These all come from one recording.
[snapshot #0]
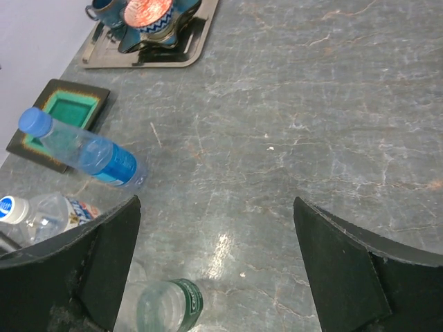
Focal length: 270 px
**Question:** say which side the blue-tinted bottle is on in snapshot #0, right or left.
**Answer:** left

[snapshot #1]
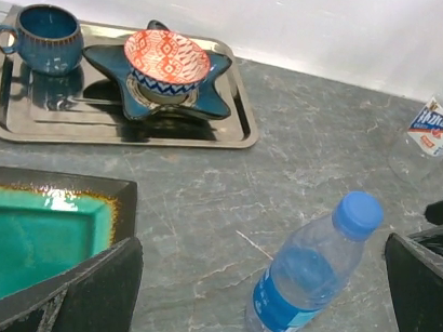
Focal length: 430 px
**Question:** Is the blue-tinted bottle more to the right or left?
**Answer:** right

